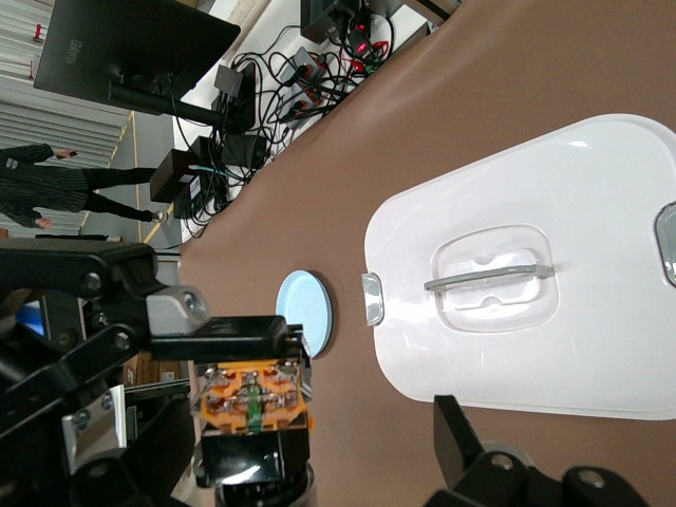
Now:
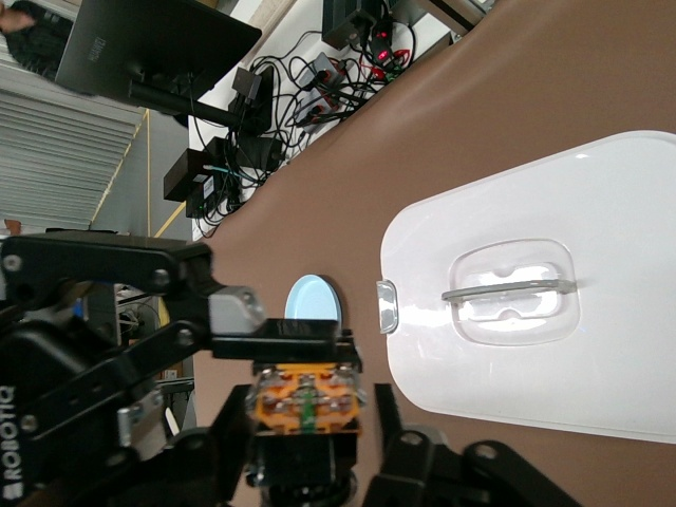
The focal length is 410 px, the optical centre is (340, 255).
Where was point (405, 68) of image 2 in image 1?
[384, 60]
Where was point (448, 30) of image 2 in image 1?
[425, 20]
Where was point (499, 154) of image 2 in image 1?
[479, 142]
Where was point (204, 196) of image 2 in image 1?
[191, 197]
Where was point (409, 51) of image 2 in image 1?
[388, 42]
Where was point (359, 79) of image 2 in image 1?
[340, 73]
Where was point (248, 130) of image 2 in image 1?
[232, 128]
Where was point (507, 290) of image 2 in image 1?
[487, 278]
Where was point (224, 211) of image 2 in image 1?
[212, 211]
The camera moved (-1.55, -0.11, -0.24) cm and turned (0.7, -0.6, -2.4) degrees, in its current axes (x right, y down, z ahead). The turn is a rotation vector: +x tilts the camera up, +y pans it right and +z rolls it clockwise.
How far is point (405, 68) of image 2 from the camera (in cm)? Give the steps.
Same point in image 1: (384, 60)
Lens distortion: small
With the camera's turn undone = (384, 60) rotated by (-0.7, 0.6, 2.4) degrees = (396, 68)
Disparity in x = 396 - 405 = -9 px, too small to triangulate
Depth ≈ 72.1 cm
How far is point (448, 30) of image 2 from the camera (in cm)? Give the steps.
Same point in image 1: (425, 20)
Lens distortion: small
With the camera's turn undone = (425, 20) rotated by (-0.7, 0.6, 2.4) degrees = (439, 30)
Disparity in x = 439 - 448 = -9 px, too small to triangulate
Depth ≈ 65.2 cm
